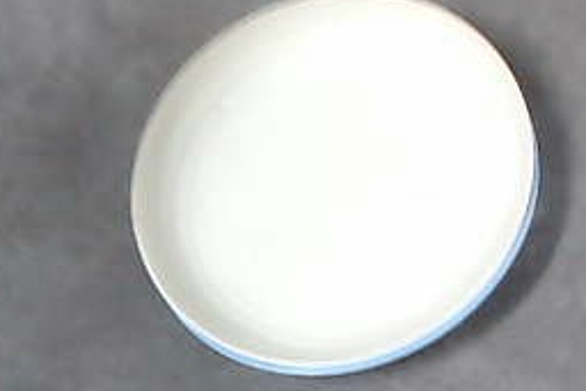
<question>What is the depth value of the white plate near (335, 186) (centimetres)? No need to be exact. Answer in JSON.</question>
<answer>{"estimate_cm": 52}</answer>
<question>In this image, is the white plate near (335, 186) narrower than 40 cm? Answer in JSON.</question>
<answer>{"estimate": true}</answer>
